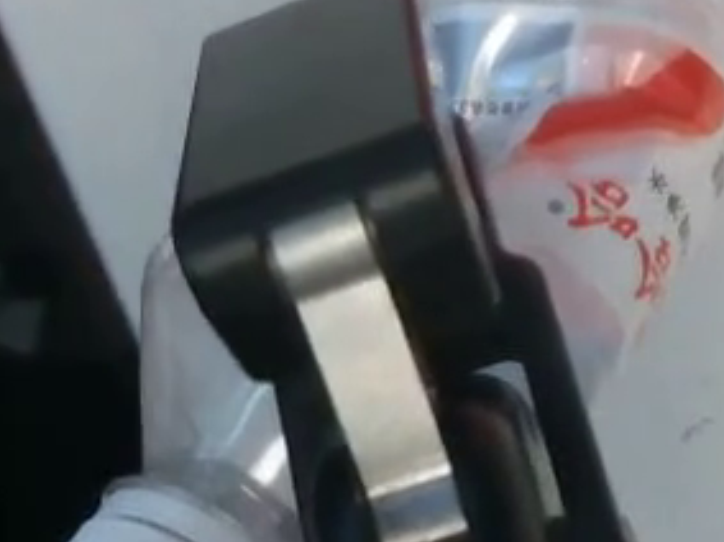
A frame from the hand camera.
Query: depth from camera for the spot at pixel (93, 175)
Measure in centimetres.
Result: 61.6 centimetres
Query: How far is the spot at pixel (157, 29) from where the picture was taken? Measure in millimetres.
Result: 567 millimetres
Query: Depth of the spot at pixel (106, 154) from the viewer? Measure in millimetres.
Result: 609 millimetres
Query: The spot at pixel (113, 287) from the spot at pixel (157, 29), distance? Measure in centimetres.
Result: 12.8 centimetres
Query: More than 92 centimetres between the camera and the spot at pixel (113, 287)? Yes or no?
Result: no
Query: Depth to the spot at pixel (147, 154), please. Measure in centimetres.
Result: 60.3 centimetres
